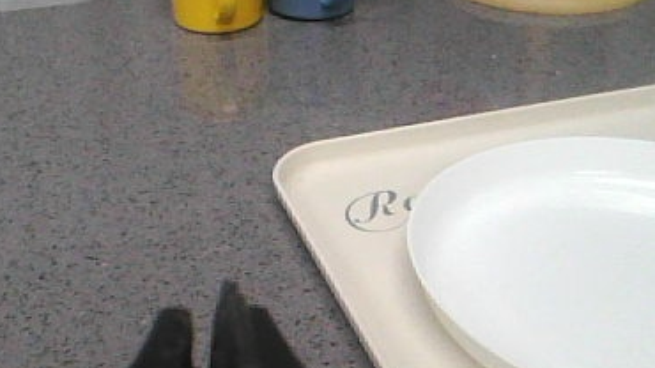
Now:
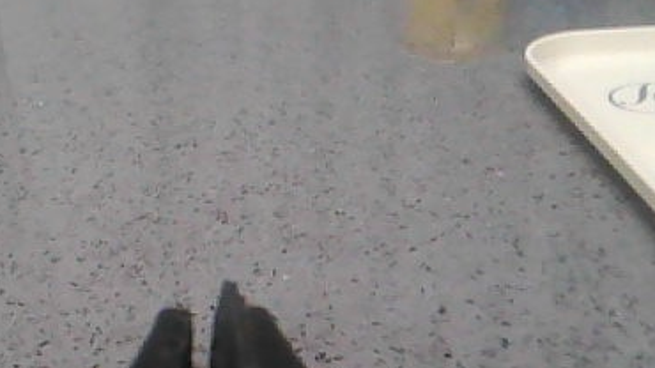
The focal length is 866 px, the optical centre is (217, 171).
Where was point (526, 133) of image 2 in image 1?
[275, 269]
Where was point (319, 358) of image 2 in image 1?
out of view
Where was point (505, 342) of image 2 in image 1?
out of view
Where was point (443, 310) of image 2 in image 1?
out of view
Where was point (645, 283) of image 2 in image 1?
out of view
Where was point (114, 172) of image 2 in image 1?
out of view
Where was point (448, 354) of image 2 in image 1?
out of view
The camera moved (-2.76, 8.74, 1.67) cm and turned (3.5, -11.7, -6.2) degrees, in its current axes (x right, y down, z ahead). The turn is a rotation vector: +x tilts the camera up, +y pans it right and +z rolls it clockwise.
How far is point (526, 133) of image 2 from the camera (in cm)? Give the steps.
Same point in image 1: (275, 269)
Lens distortion: small
Corrected for the turn = (275, 269) rotated by (-3.5, 11.7, 6.2) degrees = (444, 343)
Parallax in y = 343 - 133 = 210 px
Pixels from centre = 343 - 171 = 172 px
Depth = (focal length · move down - pixels from centre · move ahead) / parallax = (866 · 8.74 - 172 · 1.67) / 210 = (7568.84 - 287.24) / 210 = 7281.6 / 210 = 34.7 cm
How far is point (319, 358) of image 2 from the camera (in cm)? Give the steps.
Same point in image 1: out of view, so can't triangulate
Depth by eye ≈ 22.9 cm
